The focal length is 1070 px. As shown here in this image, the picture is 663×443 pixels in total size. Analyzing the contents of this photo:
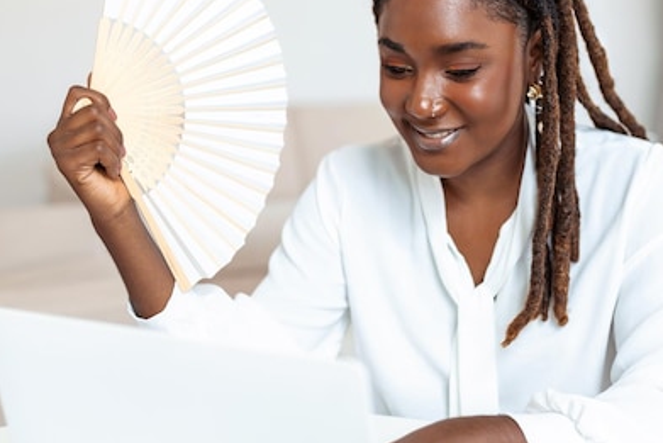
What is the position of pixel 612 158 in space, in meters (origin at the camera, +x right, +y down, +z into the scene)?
(0.35, -0.08, 1.32)

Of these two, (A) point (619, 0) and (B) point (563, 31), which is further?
(A) point (619, 0)

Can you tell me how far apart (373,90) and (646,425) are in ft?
12.8

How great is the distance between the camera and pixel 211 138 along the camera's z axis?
1.20m

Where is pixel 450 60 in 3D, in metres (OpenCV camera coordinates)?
(0.13, -0.18, 1.19)

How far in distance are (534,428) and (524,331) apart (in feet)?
1.03

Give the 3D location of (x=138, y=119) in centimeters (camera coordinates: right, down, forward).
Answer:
(-20, -11, 114)

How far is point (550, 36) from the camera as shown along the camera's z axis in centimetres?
130

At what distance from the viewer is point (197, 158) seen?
1195 mm

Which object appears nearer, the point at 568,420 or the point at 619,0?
the point at 568,420

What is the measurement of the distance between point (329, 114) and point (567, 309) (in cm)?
312

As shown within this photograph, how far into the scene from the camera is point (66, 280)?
296 centimetres

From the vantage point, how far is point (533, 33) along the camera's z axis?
1.31 m

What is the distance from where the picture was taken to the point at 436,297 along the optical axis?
1343mm

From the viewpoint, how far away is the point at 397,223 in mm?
1395

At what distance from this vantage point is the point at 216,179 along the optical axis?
3.98ft

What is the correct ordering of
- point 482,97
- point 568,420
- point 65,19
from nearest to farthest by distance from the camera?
point 568,420 → point 482,97 → point 65,19

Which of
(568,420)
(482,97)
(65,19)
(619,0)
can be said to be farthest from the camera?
(619,0)

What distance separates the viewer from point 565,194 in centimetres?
130

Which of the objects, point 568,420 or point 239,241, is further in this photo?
point 239,241

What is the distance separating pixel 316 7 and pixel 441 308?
11.6ft

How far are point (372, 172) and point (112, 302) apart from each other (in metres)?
0.79

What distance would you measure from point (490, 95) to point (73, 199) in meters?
3.00
